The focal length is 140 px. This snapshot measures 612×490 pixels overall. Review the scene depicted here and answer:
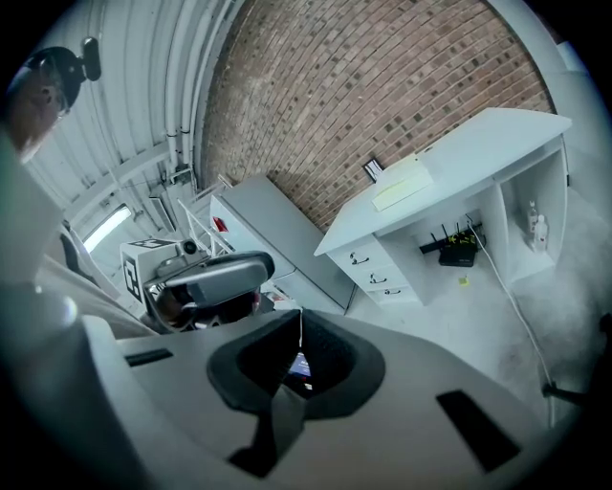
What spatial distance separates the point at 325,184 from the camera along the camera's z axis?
1154mm

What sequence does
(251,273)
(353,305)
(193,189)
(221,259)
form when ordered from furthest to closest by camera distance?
(193,189) → (353,305) → (221,259) → (251,273)

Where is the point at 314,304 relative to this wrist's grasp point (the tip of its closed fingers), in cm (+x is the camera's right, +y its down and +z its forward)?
(10.7, 59.7, 128.7)

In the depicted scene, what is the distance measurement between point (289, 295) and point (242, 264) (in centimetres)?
153.5

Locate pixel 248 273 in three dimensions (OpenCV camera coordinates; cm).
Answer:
(-4.8, 2.8, 11.7)

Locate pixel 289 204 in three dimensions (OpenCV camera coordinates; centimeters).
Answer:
(-14.3, -34.6, 135.0)

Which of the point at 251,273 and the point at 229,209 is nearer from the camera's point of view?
the point at 251,273

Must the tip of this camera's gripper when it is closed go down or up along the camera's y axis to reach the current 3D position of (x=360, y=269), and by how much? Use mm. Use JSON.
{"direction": "down", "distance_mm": 114}

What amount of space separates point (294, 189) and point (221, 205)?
677 mm

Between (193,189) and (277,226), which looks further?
(193,189)

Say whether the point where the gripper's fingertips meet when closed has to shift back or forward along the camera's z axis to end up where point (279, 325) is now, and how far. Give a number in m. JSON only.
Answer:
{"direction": "back", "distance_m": 0.026}

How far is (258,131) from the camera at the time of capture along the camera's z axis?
107.5 cm

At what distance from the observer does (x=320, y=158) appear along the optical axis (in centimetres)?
102.0

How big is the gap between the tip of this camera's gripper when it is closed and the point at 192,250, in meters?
0.15

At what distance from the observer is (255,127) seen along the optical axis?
3.472 ft

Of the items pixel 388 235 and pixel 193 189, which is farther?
pixel 193 189

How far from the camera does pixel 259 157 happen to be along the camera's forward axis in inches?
49.88

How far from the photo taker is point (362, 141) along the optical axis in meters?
0.80

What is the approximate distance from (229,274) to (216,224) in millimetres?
1257

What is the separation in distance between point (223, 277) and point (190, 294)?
4.3cm

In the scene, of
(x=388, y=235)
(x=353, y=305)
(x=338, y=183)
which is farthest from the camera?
(x=353, y=305)

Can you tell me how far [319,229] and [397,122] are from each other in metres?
1.14

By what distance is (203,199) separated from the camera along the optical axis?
4.717 feet

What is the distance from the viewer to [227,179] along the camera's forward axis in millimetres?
1727

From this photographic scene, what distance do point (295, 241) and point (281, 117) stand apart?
101.3 cm

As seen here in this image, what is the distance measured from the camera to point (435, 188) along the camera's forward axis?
1.178ft

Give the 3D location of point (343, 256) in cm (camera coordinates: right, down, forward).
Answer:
(22.1, 8.6, 79.2)
